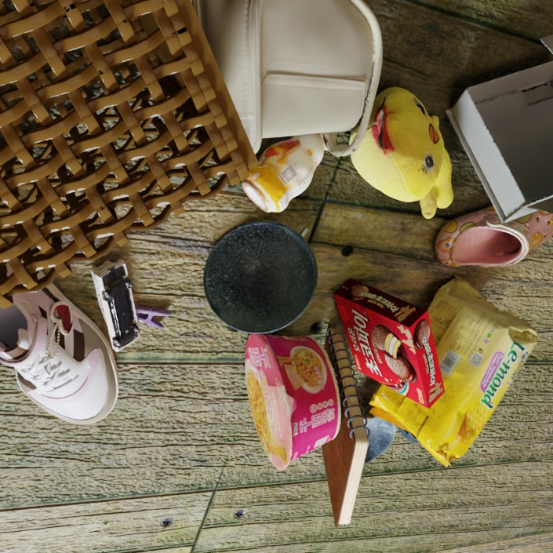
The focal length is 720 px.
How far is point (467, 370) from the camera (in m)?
0.99
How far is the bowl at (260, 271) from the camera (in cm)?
86.7
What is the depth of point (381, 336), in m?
0.96
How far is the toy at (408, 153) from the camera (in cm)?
84.6
